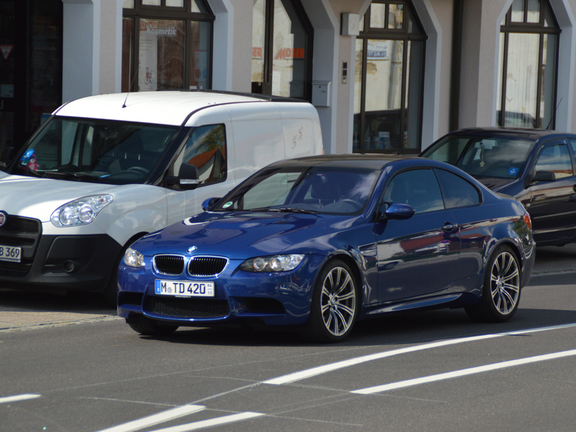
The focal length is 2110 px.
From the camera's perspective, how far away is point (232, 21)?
34220 millimetres

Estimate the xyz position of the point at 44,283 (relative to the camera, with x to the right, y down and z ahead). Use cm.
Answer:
(-212, 59, 1835)

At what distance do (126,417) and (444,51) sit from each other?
33711 mm

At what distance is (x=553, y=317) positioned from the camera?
19279 millimetres

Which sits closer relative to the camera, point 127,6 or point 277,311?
point 277,311

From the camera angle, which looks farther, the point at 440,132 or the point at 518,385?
the point at 440,132

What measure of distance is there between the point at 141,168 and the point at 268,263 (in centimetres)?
547

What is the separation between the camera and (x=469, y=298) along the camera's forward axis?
1795cm

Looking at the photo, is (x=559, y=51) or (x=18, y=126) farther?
(x=559, y=51)

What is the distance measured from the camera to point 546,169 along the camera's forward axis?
2753 cm

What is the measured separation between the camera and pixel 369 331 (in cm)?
1725

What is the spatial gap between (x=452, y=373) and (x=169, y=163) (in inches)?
272

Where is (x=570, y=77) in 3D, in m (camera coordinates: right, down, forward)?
(6.66, -3.26, 49.65)

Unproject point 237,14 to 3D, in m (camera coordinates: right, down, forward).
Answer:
(-0.82, -3.29, 34.38)

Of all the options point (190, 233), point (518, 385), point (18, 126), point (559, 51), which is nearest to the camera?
point (518, 385)

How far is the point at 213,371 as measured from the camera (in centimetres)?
1362

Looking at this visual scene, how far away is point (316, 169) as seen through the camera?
689 inches

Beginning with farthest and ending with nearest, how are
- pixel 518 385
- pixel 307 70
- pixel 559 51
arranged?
pixel 559 51 > pixel 307 70 > pixel 518 385

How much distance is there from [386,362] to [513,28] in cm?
3324

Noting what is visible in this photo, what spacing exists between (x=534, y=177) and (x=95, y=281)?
31.5 ft

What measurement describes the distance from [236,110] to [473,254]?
16.0ft

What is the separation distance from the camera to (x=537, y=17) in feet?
160

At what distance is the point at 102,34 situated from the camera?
30003 mm
